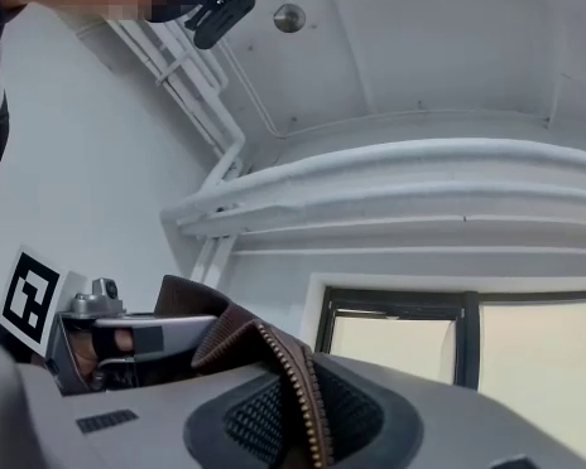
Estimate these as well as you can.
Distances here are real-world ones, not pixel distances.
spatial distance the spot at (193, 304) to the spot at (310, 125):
2.06 m.
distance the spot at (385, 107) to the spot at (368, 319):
1.74 m.
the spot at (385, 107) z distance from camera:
1.44 m.
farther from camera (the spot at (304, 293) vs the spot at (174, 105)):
The spot at (174, 105).
